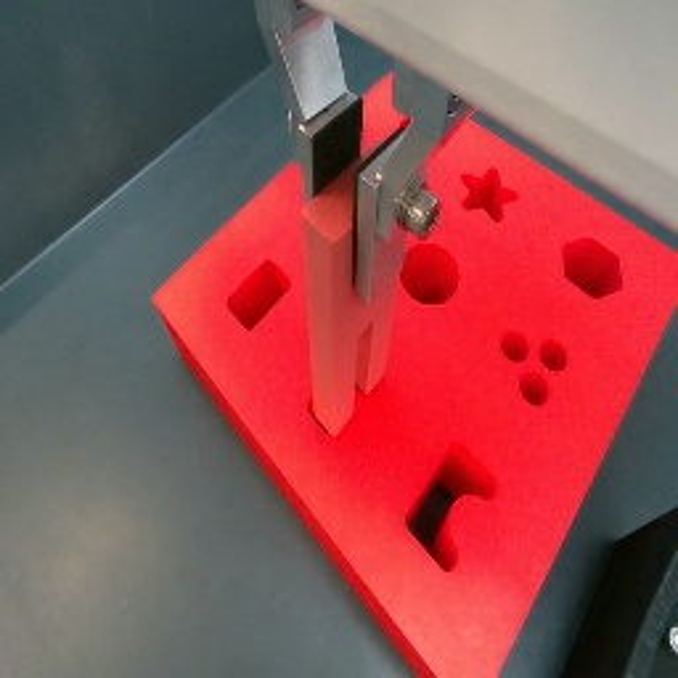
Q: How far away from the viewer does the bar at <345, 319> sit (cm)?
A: 15.6
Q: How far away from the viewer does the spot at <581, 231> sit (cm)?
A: 25.1
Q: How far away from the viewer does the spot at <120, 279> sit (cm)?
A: 31.9
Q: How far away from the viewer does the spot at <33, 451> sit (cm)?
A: 26.3
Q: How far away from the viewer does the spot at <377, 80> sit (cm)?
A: 40.8
